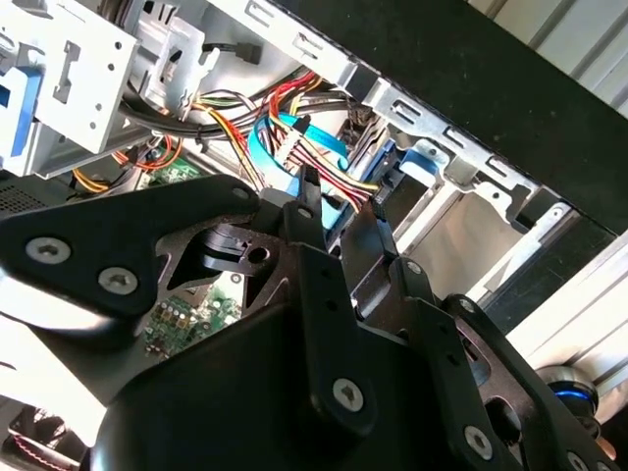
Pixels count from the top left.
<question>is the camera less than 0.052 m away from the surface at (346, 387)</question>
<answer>No.</answer>
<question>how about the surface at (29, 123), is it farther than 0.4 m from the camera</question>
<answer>No.</answer>
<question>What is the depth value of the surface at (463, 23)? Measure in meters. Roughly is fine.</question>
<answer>Approx. 0.14 m.</answer>
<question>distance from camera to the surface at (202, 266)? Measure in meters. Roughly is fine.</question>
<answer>Approx. 0.10 m.</answer>
